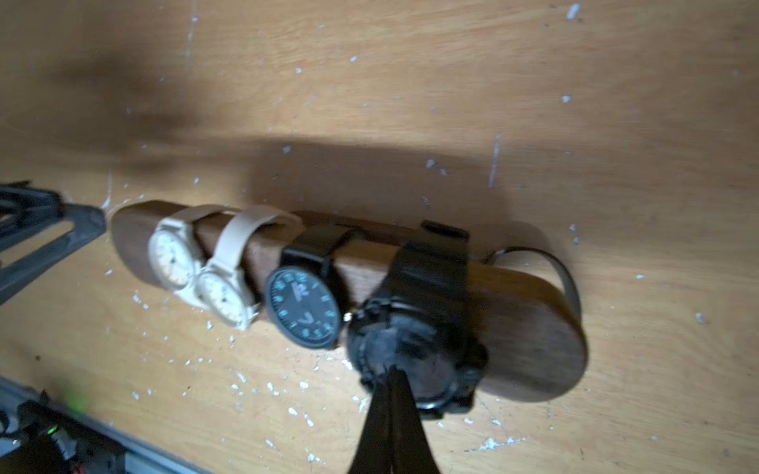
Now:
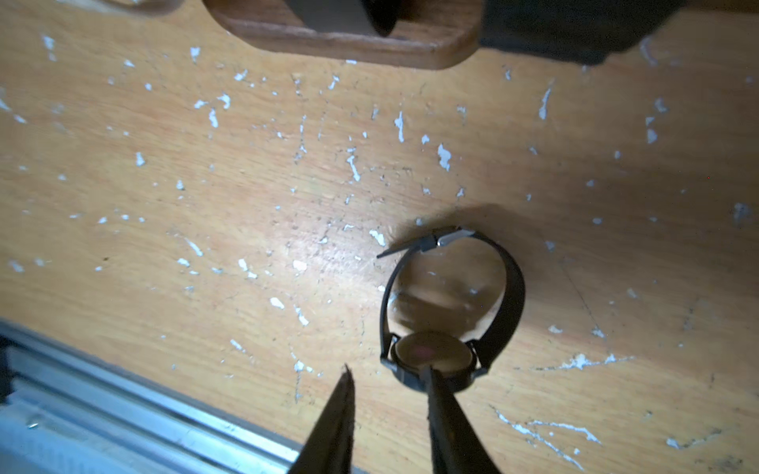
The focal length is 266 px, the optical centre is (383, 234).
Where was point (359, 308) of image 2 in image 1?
[344, 412]
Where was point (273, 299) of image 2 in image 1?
[290, 409]
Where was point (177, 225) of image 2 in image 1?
[230, 363]
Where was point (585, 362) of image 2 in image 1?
[494, 444]
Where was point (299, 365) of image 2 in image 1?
[311, 457]
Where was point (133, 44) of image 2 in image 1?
hidden
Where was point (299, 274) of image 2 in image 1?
[304, 391]
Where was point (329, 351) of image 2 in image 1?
[329, 445]
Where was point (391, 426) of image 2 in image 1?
out of view
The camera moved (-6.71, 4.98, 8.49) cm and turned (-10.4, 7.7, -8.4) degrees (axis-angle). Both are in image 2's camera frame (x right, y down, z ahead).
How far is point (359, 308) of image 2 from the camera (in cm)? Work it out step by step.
Same point in image 1: (344, 412)
Lens distortion: small, but non-square pixels can throw off triangulation
Estimated depth ≈ 14.9 cm
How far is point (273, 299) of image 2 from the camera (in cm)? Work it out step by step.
Same point in image 1: (290, 409)
Lens distortion: small, but non-square pixels can throw off triangulation
Estimated depth ≈ 16.0 cm
